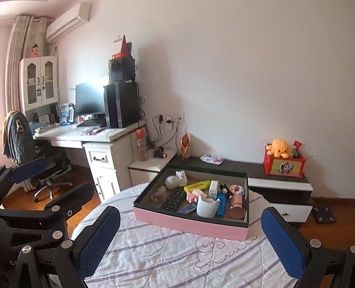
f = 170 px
Is the distance from the camera to the spot at pixel (269, 39) greater than the distance to the yellow highlighter located at (197, 185)? Yes or no? Answer: yes
Camera distance of the copper-coloured can located at (237, 206)? Answer: ~376 mm
Given the white cup located at (207, 205) and the black remote located at (174, 199), return the one farther from the camera. Answer: the black remote
